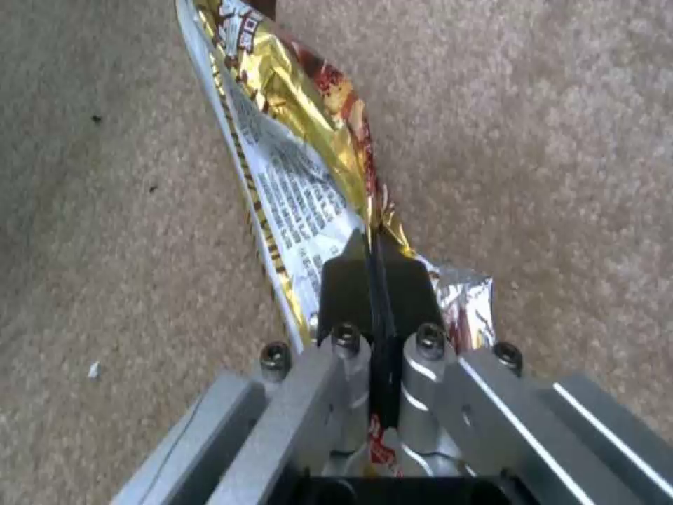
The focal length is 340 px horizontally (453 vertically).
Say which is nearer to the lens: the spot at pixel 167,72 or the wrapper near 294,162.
the wrapper near 294,162
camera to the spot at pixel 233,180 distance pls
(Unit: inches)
6 in
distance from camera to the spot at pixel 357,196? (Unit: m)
0.13 m
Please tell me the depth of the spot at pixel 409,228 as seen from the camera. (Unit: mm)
143 mm
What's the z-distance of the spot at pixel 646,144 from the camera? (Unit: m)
0.14 m
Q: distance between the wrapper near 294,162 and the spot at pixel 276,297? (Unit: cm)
4 cm
